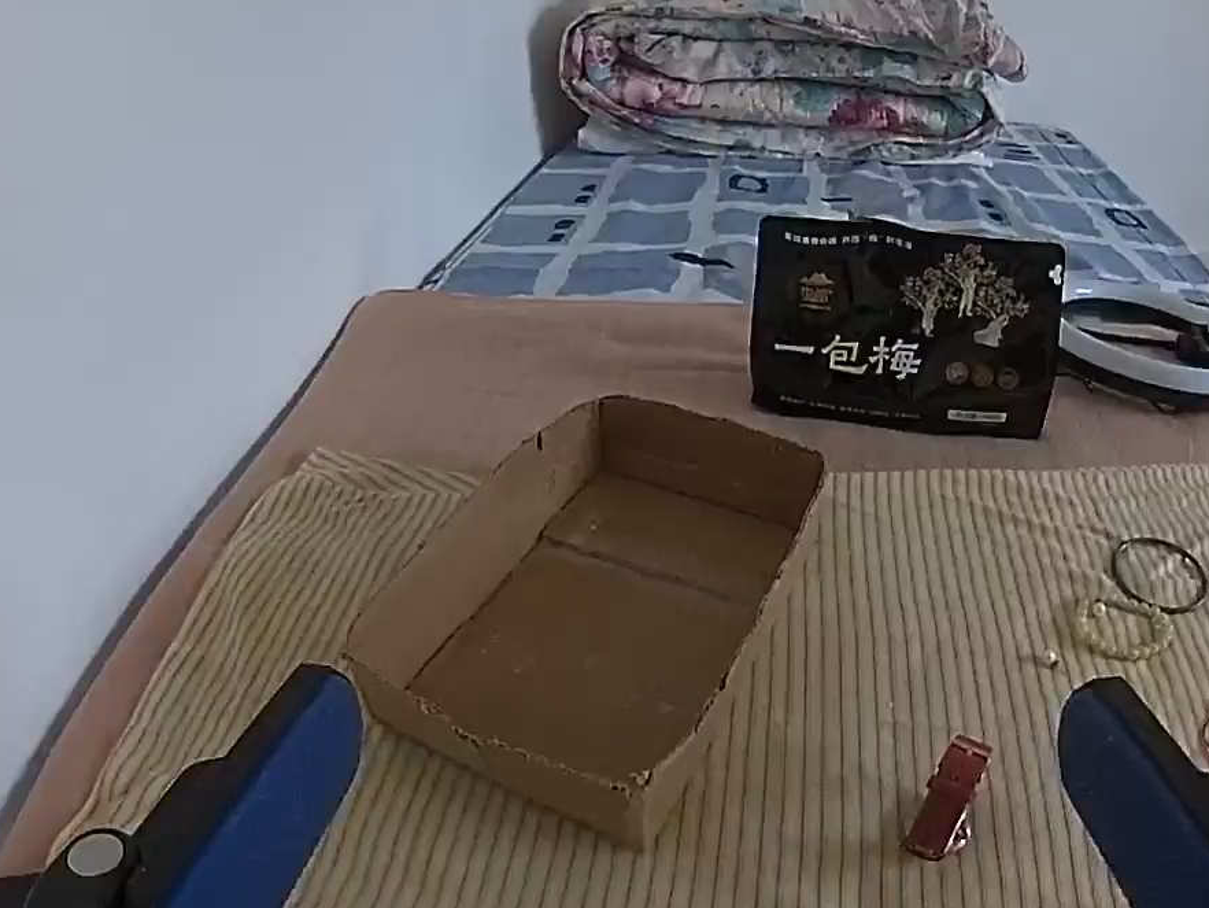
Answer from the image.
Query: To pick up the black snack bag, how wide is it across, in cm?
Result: 15
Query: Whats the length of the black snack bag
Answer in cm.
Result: 23
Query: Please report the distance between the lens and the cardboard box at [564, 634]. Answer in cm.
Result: 46
